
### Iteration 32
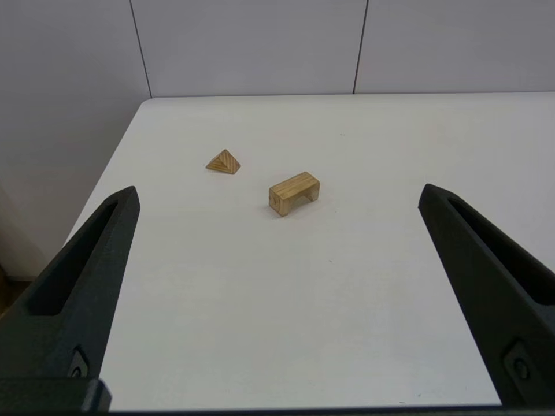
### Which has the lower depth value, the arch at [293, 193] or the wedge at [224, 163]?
the arch

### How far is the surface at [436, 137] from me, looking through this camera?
62.4 cm

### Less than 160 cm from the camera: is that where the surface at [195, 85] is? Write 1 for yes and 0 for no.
1


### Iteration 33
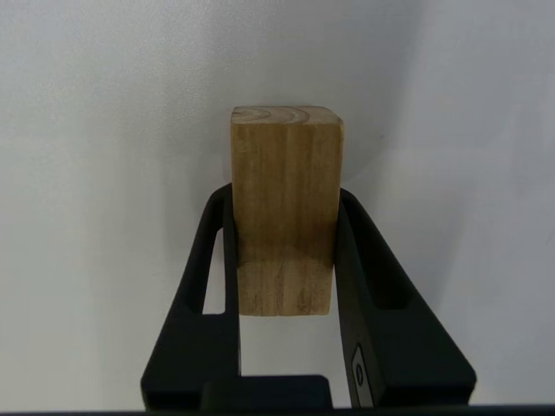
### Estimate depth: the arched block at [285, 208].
9.8 cm

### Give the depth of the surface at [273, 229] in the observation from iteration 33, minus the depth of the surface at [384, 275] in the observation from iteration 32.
-30.7 cm

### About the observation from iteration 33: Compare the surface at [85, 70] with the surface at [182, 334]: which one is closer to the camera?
the surface at [182, 334]


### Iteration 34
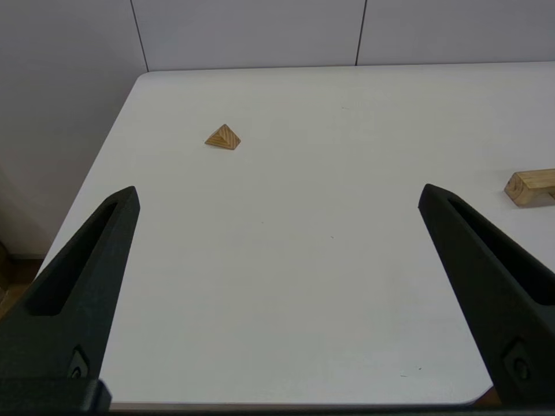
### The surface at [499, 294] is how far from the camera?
8.5 cm

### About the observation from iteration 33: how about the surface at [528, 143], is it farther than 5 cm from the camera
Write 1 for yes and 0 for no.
1

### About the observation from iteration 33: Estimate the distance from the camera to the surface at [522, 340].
15.9 cm


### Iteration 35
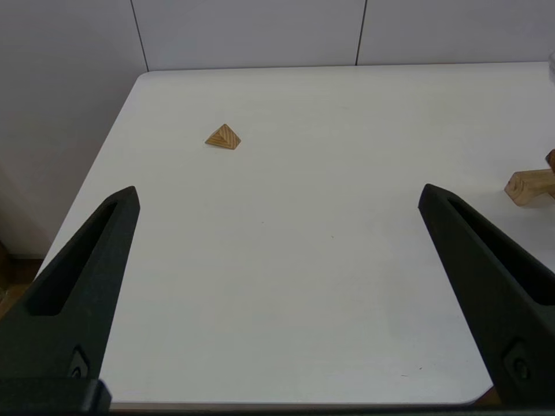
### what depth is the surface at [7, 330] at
6.4 cm

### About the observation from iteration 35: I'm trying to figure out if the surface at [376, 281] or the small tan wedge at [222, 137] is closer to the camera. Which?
the surface at [376, 281]

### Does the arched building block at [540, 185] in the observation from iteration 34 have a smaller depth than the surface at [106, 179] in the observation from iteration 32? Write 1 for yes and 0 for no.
1

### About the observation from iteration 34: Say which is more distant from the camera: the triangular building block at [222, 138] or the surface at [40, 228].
the surface at [40, 228]

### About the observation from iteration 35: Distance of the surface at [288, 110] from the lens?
60.3 cm

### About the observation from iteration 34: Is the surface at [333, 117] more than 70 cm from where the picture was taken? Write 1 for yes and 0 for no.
0

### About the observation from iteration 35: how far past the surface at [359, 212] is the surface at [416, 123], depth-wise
13.5 cm

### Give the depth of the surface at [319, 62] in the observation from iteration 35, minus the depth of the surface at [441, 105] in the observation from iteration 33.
59.3 cm

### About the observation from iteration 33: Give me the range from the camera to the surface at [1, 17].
9.8 cm

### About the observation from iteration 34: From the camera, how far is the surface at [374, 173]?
49.6 cm

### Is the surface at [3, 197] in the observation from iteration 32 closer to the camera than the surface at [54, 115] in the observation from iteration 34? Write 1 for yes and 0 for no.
0

